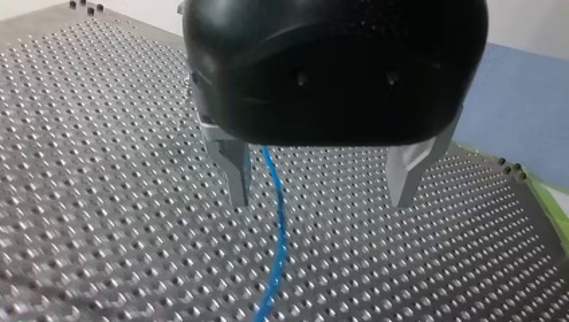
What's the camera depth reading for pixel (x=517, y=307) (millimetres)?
approximately 407 mm

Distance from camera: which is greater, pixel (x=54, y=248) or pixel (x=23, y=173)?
pixel (x=23, y=173)

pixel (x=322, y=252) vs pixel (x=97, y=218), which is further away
pixel (x=322, y=252)

